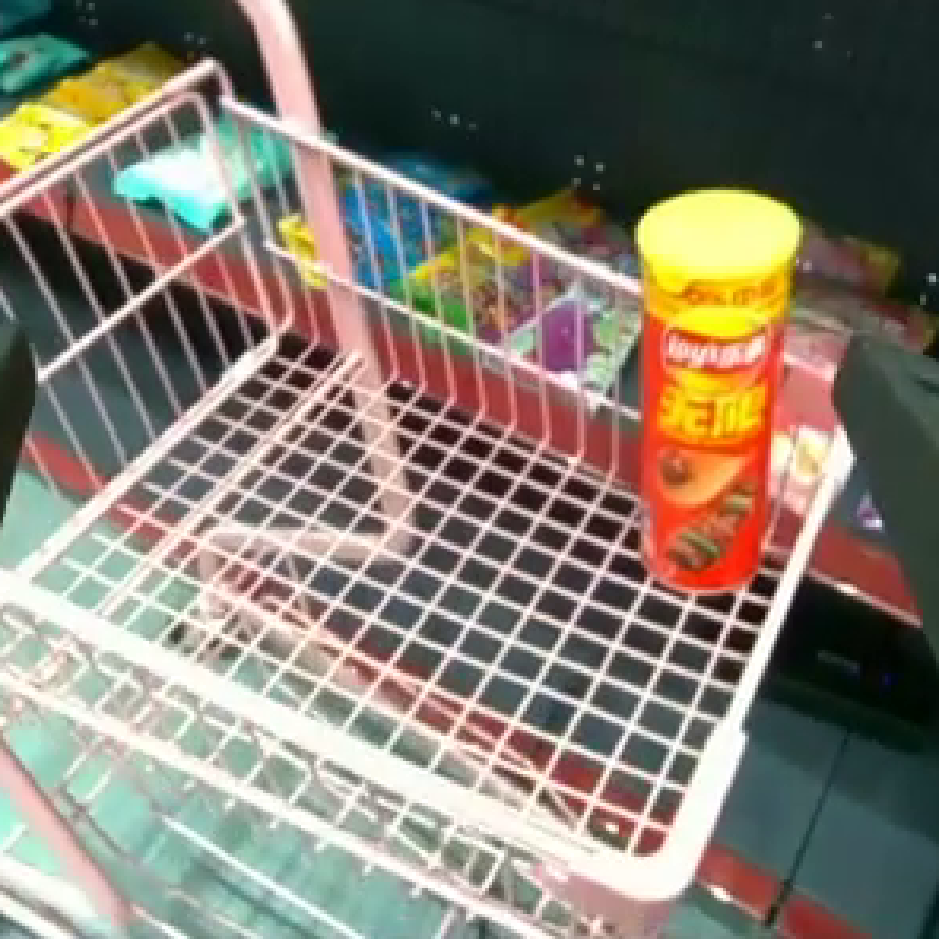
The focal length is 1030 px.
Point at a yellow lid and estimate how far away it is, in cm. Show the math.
Location: (721, 236)
Edge pixels: (639, 245), (799, 226)
Apparent span = √((799 - 639)² + (245 - 226)²) = 161 px
Physical span ≈ 6.9 cm
Depth = focal length · physical span / apparent span = 1030 · 6.9 / 161 = 44.1 cm
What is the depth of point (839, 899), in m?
0.912
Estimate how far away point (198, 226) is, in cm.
93.5
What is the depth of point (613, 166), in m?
0.973
